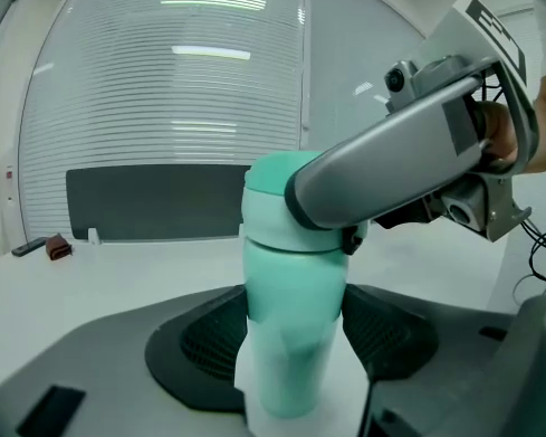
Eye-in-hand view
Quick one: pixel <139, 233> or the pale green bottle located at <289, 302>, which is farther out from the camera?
pixel <139, 233>
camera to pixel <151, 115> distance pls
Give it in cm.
45.5
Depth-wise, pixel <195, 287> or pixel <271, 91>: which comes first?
pixel <195, 287>
